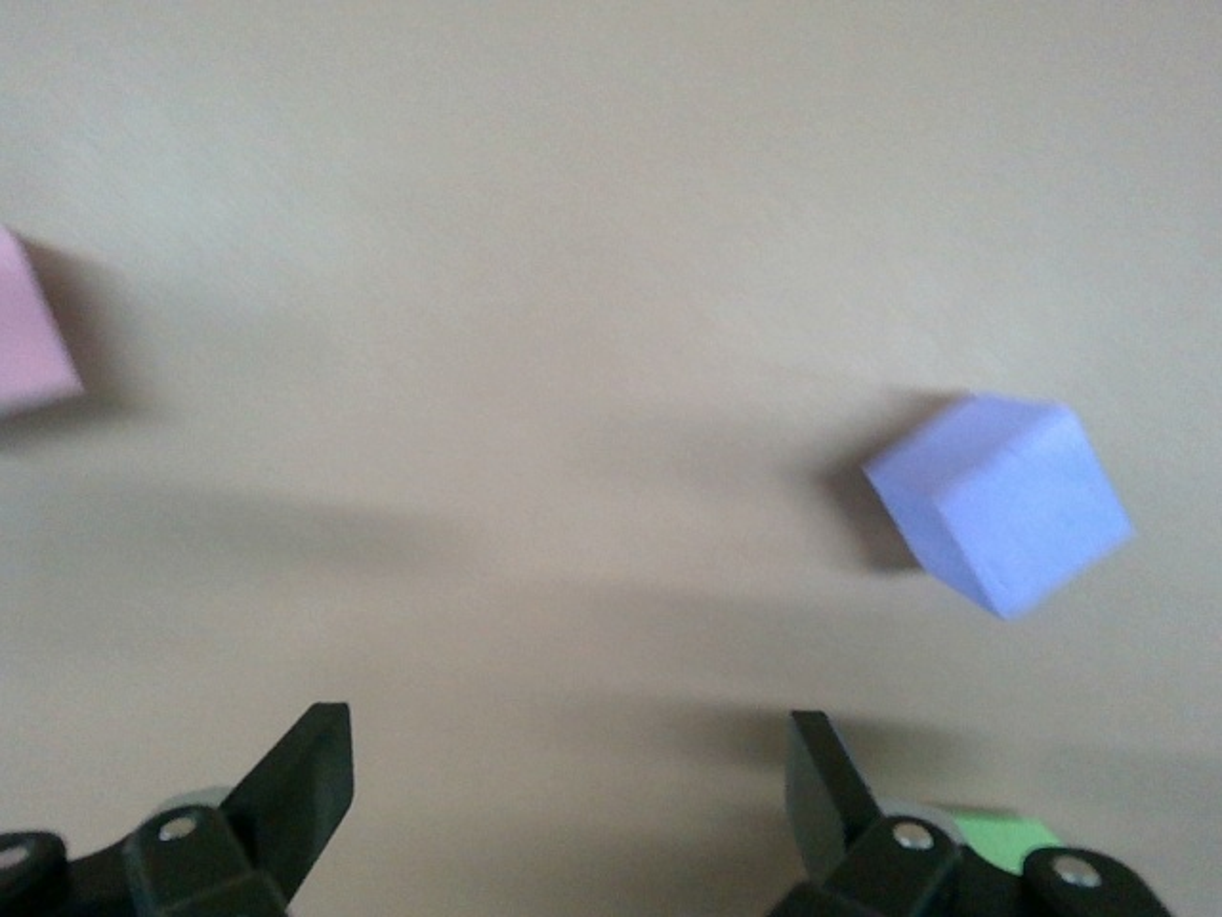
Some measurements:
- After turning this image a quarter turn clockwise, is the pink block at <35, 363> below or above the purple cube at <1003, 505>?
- above
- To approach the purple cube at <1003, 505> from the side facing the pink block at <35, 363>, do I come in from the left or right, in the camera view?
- left
